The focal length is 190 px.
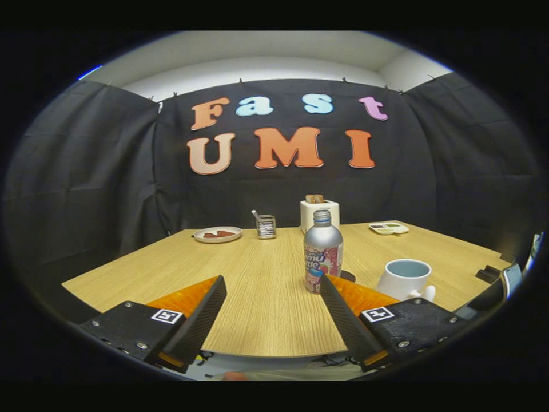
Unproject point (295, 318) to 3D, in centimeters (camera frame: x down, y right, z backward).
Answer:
(19.2, 3.3, -23.1)

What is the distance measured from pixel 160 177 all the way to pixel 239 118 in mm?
606

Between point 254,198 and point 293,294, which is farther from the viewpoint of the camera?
point 254,198

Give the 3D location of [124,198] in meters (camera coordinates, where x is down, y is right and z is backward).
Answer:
(-0.060, -0.821, -0.787)

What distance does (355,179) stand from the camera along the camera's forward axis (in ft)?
2.921

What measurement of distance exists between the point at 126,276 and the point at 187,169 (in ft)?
2.525

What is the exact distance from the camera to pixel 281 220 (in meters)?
0.942

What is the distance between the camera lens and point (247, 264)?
0.469 m

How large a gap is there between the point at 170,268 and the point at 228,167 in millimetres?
662

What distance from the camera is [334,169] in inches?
35.21

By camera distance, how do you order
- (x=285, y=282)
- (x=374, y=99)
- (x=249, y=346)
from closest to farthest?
(x=249, y=346) → (x=285, y=282) → (x=374, y=99)

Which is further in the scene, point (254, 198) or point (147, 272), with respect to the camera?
point (254, 198)

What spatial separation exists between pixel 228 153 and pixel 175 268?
71.3cm

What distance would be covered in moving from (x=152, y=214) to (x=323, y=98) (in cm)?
125.3

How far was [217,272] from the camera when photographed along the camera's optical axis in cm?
41.3

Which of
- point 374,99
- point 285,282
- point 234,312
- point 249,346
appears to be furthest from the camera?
point 374,99

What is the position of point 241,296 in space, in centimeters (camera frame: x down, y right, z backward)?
(19.0, -6.0, -30.5)

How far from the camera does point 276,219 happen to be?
0.944 m

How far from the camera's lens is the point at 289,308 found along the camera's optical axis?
25.9cm

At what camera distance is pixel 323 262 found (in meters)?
0.283

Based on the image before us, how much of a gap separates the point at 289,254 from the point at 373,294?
446 millimetres

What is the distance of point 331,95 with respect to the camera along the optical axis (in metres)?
0.858

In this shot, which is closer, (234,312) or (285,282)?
(234,312)
